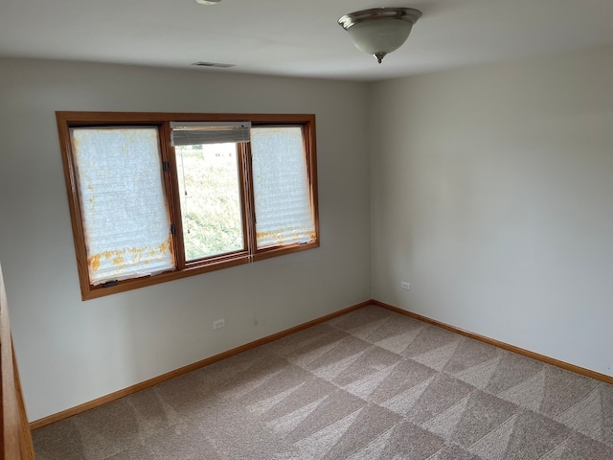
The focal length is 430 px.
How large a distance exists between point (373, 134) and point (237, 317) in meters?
2.37

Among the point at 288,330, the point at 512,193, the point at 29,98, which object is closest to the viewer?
the point at 29,98

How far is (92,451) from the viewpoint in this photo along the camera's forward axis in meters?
2.72

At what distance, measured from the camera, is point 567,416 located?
284 centimetres

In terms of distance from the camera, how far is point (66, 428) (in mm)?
2951

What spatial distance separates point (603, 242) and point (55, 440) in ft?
13.2

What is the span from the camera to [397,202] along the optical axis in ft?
14.8

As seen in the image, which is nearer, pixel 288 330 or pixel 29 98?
pixel 29 98

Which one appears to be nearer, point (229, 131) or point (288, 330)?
point (229, 131)

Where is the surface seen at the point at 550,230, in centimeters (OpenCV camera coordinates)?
(191, 0, 338)

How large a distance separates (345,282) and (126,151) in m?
2.60

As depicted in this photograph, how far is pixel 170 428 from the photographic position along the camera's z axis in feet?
9.53

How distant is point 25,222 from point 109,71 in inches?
45.9

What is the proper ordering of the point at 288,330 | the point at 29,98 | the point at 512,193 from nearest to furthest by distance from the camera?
1. the point at 29,98
2. the point at 512,193
3. the point at 288,330

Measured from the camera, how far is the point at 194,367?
366cm

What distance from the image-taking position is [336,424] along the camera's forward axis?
9.48 ft

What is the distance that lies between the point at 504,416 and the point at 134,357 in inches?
107

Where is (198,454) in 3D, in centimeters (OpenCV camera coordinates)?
(-66, 139, 266)

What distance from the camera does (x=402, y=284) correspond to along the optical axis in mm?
4645

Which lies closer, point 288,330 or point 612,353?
point 612,353

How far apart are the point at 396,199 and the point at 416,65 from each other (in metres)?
1.45

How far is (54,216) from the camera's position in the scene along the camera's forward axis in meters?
2.90

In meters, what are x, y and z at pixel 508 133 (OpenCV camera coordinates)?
(1.65, -0.79, 3.53)
